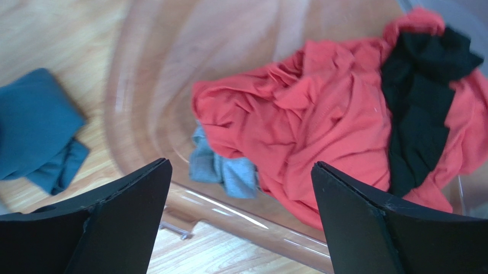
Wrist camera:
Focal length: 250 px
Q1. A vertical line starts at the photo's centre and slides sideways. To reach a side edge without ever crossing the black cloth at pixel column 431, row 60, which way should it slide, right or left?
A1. left

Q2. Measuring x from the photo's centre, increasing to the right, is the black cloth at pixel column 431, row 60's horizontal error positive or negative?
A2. positive

